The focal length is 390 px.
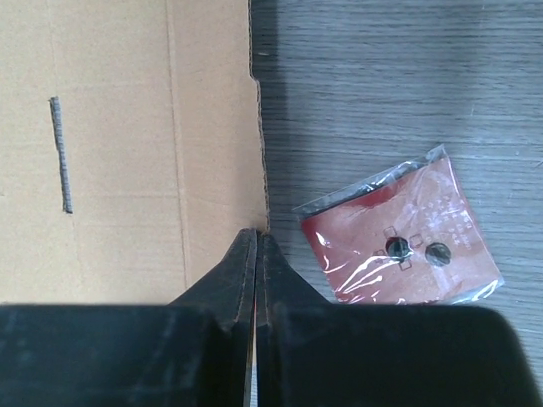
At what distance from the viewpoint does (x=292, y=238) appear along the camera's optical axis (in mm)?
188

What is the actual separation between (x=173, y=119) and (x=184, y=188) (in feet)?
0.109

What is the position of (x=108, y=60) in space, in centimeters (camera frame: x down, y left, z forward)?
(-6.8, 7.8, 18.3)

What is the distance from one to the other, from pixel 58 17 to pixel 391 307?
0.687 feet

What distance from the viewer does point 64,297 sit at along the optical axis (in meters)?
0.218

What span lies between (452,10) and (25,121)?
0.208 metres

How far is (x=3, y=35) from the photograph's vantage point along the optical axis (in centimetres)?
18.8

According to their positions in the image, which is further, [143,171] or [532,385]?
[143,171]

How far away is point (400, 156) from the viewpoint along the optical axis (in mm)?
173

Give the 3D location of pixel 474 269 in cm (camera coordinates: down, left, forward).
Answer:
(3.0, -9.1, 17.7)

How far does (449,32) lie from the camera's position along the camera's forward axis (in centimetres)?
15.9

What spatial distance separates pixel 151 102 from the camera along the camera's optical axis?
184mm

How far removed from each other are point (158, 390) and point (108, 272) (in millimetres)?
196

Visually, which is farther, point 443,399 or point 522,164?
point 522,164

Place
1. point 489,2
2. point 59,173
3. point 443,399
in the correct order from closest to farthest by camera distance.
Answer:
1. point 443,399
2. point 489,2
3. point 59,173

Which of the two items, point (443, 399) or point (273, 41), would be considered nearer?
point (443, 399)

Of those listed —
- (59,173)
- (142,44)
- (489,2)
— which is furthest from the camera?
(59,173)

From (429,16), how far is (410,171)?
0.211ft

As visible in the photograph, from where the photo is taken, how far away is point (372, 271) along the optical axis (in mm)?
185

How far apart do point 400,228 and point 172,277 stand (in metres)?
0.115

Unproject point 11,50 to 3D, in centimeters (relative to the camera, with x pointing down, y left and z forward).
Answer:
(-7.6, 13.0, 18.9)

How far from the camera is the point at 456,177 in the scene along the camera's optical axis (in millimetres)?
170

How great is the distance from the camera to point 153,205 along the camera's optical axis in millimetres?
195
